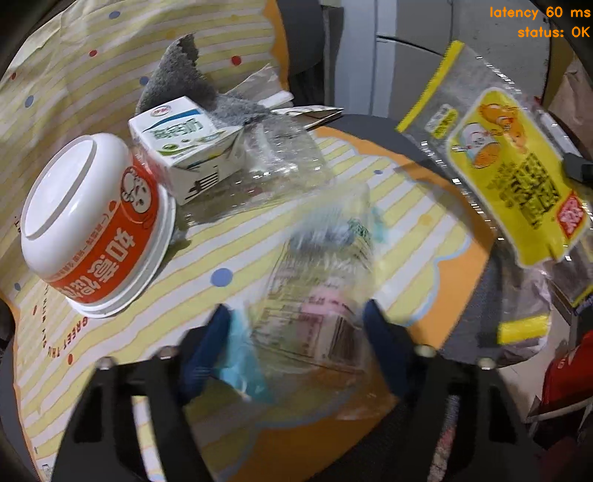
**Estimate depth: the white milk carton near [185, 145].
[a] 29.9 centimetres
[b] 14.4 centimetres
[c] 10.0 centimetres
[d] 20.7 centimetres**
[b]

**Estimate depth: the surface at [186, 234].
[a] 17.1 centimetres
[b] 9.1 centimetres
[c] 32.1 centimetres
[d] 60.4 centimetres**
[a]

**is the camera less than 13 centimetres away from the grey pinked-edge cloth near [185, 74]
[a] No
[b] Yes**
[a]

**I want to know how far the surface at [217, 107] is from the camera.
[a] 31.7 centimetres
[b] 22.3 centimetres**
[b]

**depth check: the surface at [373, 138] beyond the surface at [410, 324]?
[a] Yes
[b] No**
[a]

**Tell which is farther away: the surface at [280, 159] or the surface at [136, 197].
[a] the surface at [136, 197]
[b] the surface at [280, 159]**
[b]

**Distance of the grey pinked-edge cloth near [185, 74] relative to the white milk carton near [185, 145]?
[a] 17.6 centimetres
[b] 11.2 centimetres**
[b]

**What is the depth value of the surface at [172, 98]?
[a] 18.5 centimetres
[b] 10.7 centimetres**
[a]

